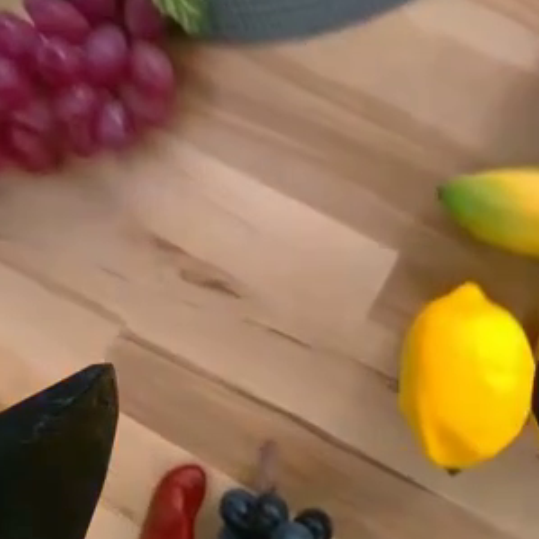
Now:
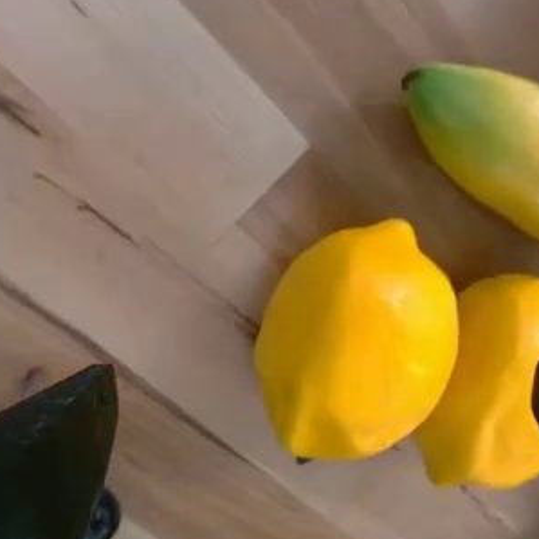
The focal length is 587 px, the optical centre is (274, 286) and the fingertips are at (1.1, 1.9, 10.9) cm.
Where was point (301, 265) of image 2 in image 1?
[410, 332]
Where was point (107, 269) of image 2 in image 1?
[295, 366]
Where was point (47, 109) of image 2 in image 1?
[239, 281]
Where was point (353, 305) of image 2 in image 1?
[439, 346]
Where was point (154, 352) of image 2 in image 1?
[336, 415]
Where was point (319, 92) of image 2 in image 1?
[394, 220]
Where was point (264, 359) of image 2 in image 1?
[401, 401]
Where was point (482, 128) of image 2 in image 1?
[493, 210]
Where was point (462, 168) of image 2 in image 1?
[497, 238]
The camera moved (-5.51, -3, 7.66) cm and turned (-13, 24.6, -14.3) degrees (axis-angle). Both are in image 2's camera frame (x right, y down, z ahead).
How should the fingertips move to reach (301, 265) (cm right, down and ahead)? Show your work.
In image 1: (410, 332)
Lens distortion: small
Without the rotation = (410, 332) rotated by (13, -24.6, 14.3) degrees = (157, 198)
Disparity in x = 157 - 301 = -144 px
Pixels from centre = 157 - 274 = -117 px
Depth = (focal length · move right - pixels from centre · move ahead) / disparity = (587 · (-5.51) - (-117) · 7.66) / (-144) = (-3234.37 - (-896.22)) / (-144) = -2338.15 / (-144) = 16.2 cm
Right of the camera = (x - centre x) · depth / focal length = (301 - 274) · 16.2 / 587 = 0.7 cm
Down from the camera = (y - centre y) · depth / focal length = (265 - 286) · 16.2 / 587 = -0.6 cm
Offset = (right, down, depth) - fingertips = (0.7, -0.6, 16.2) - (1.1, 1.9, 10.9) = (-0.4, -2.5, 5.3) cm
Would the fingertips close on that exact spot? no
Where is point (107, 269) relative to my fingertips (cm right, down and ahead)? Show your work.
In image 1: (295, 366)
Lens distortion: small
Without the rotation = (295, 366) rotated by (13, -24.6, 14.3) degrees = (27, 202)
Disparity in x = 27 - 107 = -80 px
Pixels from centre = 27 - 274 = -247 px
Depth = (focal length · move right - pixels from centre · move ahead) / disparity = (587 · (-5.51) - (-247) · 7.66) / (-80) = (-3234.37 - (-1892.02)) / (-80) = -1342.35 / (-80) = 16.8 cm
Right of the camera = (x - centre x) · depth / focal length = (107 - 274) · 16.8 / 587 = -4.8 cm
Down from the camera = (y - centre y) · depth / focal length = (269 - 286) · 16.8 / 587 = -0.5 cm
Offset = (right, down, depth) - fingertips = (-4.8, -0.5, 16.8) - (1.1, 1.9, 10.9) = (-5.9, -2.4, 5.9) cm
Would the fingertips close on that exact spot? no
